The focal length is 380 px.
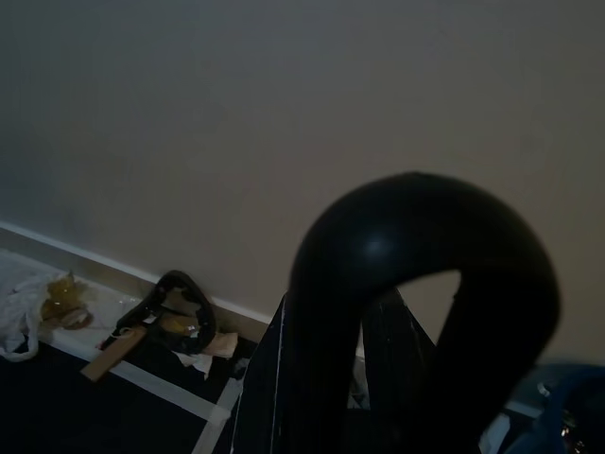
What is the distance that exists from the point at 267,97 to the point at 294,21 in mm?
84

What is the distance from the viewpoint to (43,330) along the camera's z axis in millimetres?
706

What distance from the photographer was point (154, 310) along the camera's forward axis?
0.727m

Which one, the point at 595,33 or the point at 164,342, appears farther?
the point at 164,342

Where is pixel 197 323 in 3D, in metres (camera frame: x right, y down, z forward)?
(-0.190, 0.186, 0.707)

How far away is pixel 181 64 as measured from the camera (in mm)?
421

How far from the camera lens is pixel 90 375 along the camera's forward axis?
656mm

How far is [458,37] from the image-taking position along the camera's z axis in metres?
0.312

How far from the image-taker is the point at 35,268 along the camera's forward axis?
794 millimetres

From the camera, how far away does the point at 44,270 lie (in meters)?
0.791

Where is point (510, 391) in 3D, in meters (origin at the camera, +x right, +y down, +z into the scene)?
(0.033, 0.026, 0.059)

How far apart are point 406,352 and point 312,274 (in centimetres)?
3.2

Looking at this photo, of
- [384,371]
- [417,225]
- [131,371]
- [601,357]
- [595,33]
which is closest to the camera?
[417,225]

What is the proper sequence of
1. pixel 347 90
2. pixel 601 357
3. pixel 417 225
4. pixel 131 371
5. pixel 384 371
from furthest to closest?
pixel 131 371, pixel 601 357, pixel 347 90, pixel 384 371, pixel 417 225

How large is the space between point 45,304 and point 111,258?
138mm

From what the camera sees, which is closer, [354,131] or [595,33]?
[595,33]

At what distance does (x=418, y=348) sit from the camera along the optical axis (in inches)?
2.80

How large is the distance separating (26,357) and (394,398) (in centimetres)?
80.5

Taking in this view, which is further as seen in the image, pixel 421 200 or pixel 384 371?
pixel 384 371

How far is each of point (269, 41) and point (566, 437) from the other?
61.2cm

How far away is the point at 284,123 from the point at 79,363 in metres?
0.578

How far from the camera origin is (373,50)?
0.341 meters

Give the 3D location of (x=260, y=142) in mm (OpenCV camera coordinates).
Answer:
(-47, -94, 448)
